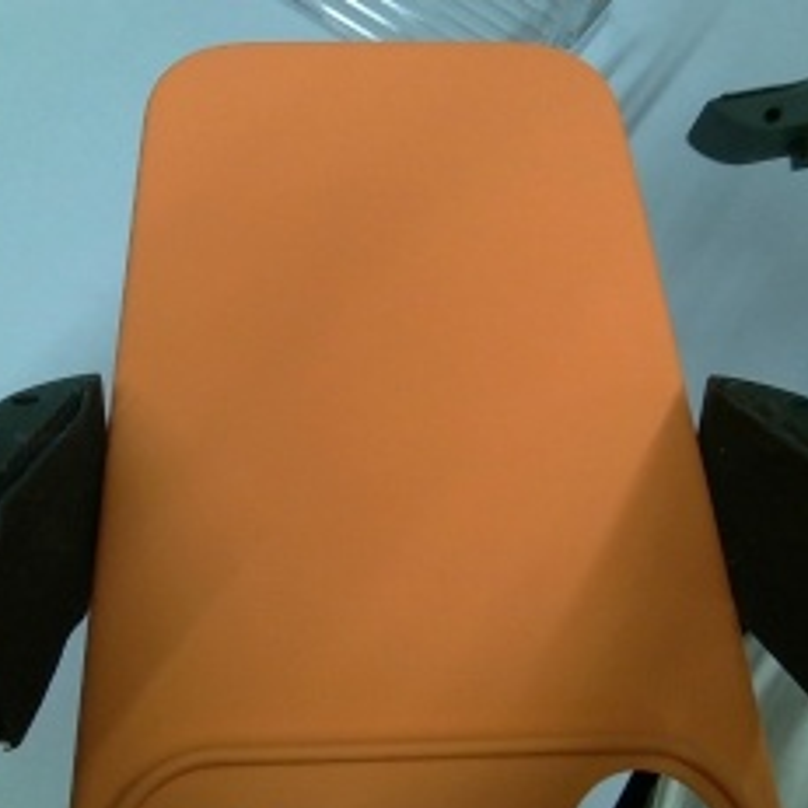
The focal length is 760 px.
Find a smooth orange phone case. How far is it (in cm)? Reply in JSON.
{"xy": [417, 631], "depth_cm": 8.1}
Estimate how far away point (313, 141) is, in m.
0.11
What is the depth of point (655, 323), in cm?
9.7
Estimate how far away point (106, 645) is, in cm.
8.1
